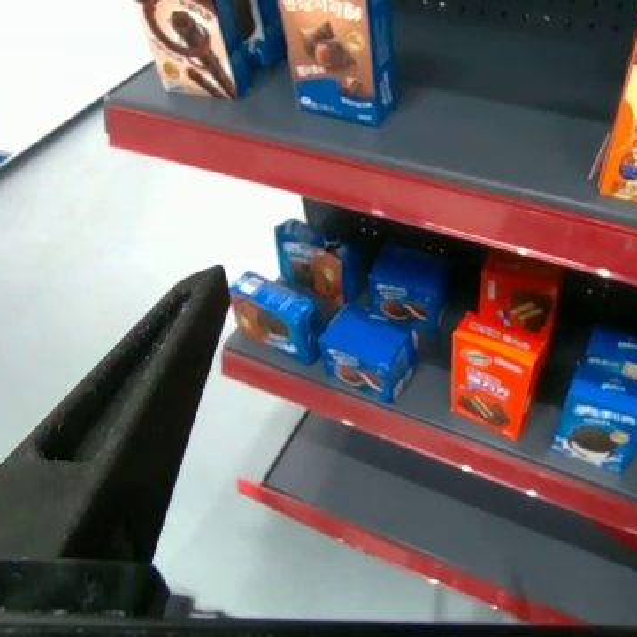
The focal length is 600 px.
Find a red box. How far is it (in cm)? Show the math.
Pixel: (521, 282)
Edge pixels: (482, 286), (556, 304)
Apparent size = sqrt((556 - 482)^2 + (304 - 286)^2) = 76 px
True size: about 9.9 cm
Depth = focal length * true size / apparent size = 600 * 9.9 / 76 = 78.2 cm
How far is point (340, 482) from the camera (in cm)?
121.7
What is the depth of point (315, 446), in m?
1.268
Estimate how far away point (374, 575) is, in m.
1.149
